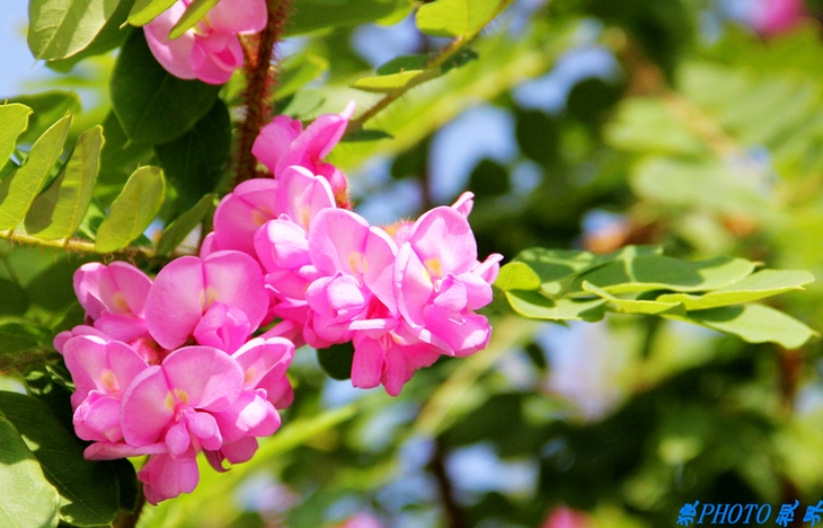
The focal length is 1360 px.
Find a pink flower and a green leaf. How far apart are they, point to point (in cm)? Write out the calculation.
Pink flower: pixel (444, 281), depth ≈ 26.1 cm
Green leaf: pixel (665, 275), depth ≈ 29.7 cm
Difference in the image plane ≈ 4.9 cm
Depth difference = 29.7 - 26.1 = 3.6 cm
Total distance = sqrt(difference in the image plane^2 + depth difference^2) = sqrt(4.9^2 + 3.6^2) = 6.1 cm
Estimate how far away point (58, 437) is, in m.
0.27
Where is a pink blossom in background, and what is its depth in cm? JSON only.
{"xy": [306, 148], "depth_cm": 28.0}
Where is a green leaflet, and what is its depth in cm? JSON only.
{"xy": [744, 289], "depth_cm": 28.8}
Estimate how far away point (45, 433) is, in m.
0.27
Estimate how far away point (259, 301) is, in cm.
27.2
